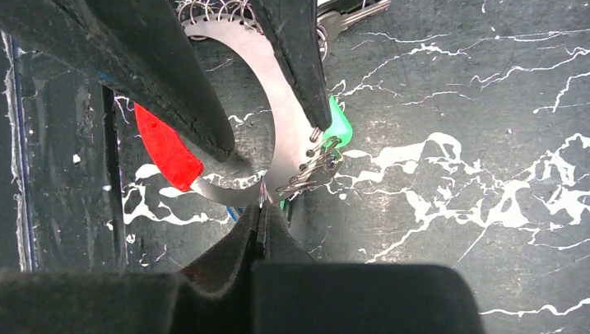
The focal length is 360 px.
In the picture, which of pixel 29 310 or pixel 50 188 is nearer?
pixel 29 310

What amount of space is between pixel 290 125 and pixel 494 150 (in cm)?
12.5

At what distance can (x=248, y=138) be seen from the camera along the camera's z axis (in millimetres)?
224

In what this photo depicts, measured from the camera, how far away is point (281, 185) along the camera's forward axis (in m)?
0.173

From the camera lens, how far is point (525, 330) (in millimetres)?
213

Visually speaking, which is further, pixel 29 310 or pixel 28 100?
pixel 28 100

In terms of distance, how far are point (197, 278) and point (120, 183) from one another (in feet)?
0.622

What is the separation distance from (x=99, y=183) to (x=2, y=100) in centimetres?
9.0

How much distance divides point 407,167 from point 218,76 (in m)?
0.129

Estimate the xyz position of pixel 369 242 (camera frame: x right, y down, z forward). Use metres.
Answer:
(0.045, 0.046, 0.219)

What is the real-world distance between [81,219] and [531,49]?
302 mm

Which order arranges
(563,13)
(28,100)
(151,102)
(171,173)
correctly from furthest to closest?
(28,100), (563,13), (171,173), (151,102)

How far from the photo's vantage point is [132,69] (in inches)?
3.09

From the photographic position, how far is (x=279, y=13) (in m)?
0.075

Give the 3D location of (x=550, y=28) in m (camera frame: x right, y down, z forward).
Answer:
(0.144, -0.078, 0.207)

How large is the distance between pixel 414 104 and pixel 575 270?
0.435 ft

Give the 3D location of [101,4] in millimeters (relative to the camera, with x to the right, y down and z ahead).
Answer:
(-40, -33, 71)

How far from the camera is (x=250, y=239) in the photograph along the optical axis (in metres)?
0.101

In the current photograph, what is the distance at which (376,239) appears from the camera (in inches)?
8.62

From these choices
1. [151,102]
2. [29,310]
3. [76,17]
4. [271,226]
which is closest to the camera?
[29,310]

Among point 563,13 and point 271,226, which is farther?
point 563,13

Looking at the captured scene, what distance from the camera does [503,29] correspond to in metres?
0.209

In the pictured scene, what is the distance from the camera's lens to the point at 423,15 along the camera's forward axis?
0.697ft
